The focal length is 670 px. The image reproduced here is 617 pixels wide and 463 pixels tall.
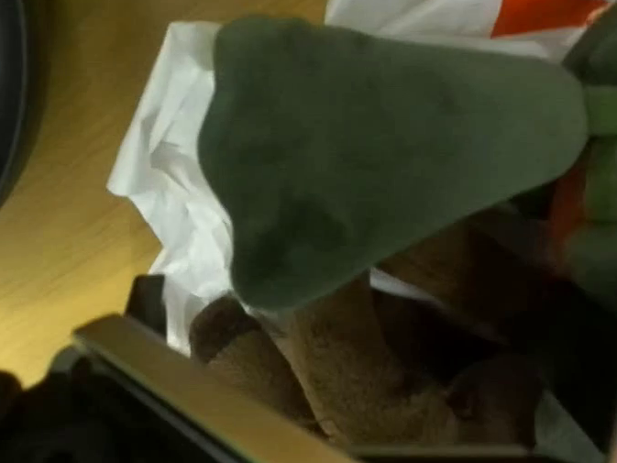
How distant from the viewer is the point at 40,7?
208 mm

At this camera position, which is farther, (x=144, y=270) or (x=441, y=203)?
(x=144, y=270)

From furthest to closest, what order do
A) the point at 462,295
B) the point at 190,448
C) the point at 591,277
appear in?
1. the point at 462,295
2. the point at 591,277
3. the point at 190,448

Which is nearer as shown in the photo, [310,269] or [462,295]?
[310,269]

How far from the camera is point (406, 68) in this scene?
0.137 m

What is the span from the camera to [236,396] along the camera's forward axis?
0.097 meters

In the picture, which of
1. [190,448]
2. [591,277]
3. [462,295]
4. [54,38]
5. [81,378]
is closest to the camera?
[190,448]

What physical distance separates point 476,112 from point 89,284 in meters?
0.182

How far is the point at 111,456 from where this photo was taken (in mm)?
111

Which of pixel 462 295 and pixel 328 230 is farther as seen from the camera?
pixel 462 295

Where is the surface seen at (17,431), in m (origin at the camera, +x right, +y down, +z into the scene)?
(-0.044, 0.030, 0.098)

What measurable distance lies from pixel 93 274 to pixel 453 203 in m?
0.172

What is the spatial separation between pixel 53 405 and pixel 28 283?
0.570 feet

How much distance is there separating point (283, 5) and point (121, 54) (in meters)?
0.061

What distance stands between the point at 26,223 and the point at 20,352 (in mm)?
58

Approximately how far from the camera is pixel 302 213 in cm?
13.7

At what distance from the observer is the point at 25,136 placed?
0.611 feet

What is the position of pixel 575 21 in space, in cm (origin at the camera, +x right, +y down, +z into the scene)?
(7.0, -5.6, 18.7)

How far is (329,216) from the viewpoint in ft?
0.448

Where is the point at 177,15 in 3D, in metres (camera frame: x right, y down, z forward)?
(-0.047, -0.077, 0.233)

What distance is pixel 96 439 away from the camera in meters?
0.108

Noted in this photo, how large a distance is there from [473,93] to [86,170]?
16.4 centimetres

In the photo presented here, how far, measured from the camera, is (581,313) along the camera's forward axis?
0.147 meters
